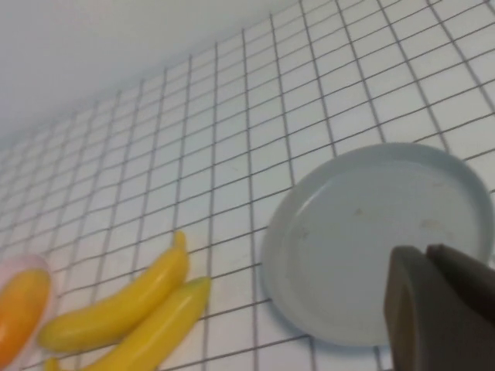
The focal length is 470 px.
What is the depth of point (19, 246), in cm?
75.7
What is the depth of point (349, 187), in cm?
46.8
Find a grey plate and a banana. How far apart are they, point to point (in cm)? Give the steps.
Grey plate: pixel (380, 197), depth ~ 44.0 cm
Banana: pixel (93, 326), depth ~ 48.0 cm
Gap across the image ~ 31.0 cm
Depth gap = 48.0 - 44.0 = 4.0 cm
Total distance = sqrt(gap across the image**2 + depth gap**2) = sqrt(31.0**2 + 4.0**2) = 31.3 cm
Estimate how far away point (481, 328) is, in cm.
7.8
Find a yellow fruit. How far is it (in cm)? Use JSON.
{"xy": [25, 295], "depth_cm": 58.5}
